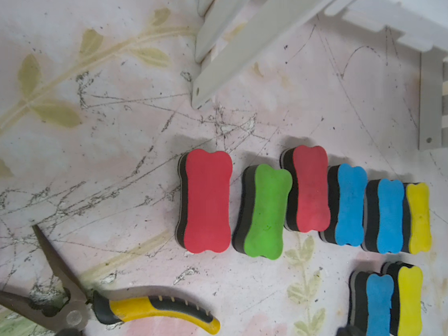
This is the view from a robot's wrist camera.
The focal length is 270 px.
How wide is the red eraser at x=203, y=231 from the gripper's point of view (inches)? Tell me briefly.
Answer: Maybe 1.4 in.
